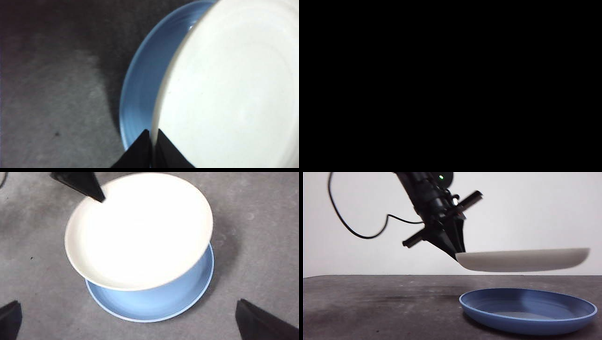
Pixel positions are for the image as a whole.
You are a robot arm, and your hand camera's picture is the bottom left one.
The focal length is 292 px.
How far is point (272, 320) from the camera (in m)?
0.101
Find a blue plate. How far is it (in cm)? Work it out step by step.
Location: (175, 302)
Opposite edges: (101, 307), (212, 274)
Size in pixels = sqrt((212 - 101)^2 + (307 - 274)^2) = 116 px
Real size: about 16.5 cm
Distance from the camera = focal length * real size / size in pixels = 292 * 16.5 / 116 = 41.5 cm
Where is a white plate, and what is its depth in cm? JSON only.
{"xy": [139, 230], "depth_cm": 41.5}
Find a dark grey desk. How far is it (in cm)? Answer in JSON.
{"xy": [279, 202], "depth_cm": 49.3}
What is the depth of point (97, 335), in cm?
42.1
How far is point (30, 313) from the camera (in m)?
0.459
